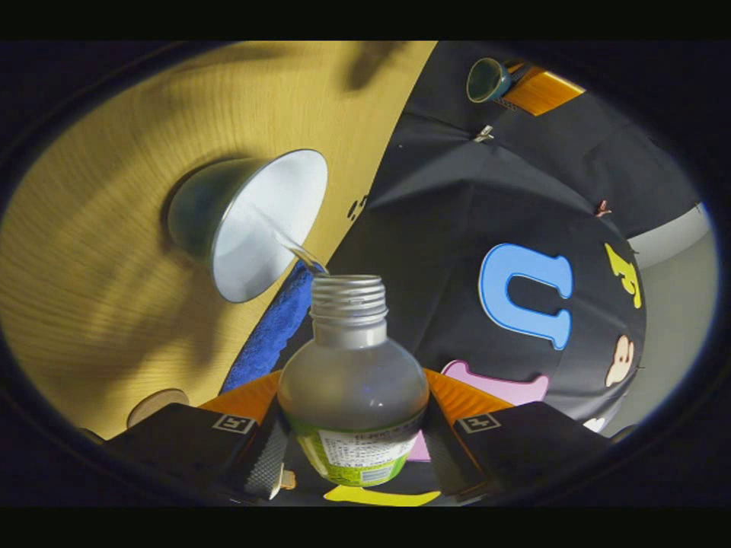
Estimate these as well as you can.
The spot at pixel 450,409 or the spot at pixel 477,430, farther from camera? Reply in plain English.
The spot at pixel 450,409, I'd say.
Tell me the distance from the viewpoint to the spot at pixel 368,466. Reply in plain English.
About 8.2 centimeters from the camera.
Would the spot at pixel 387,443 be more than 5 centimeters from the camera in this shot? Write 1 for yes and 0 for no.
1
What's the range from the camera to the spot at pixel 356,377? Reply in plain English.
Approximately 8.4 centimeters.
